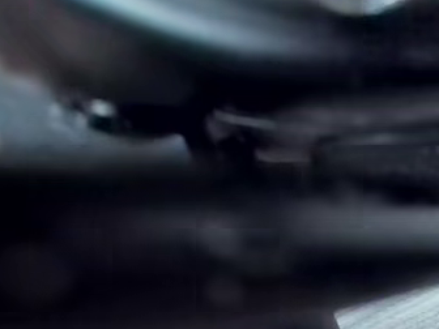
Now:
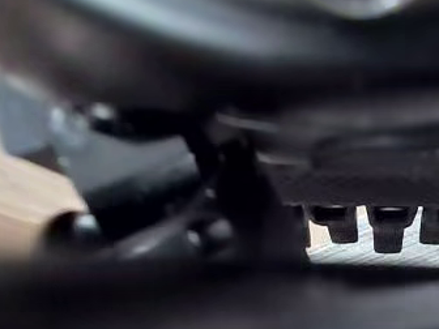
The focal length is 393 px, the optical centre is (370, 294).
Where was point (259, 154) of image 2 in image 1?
on the gripper
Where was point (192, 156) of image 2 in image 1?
on the gripper
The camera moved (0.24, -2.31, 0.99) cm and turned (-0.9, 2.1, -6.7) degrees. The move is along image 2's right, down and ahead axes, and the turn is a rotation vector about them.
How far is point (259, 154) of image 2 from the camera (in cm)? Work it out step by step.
Same point in image 1: it moves with the camera, so can't triangulate
Depth by eye ≈ 5.2 cm
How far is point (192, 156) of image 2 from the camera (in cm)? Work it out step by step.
Same point in image 1: it moves with the camera, so can't triangulate
Depth by eye ≈ 4.4 cm
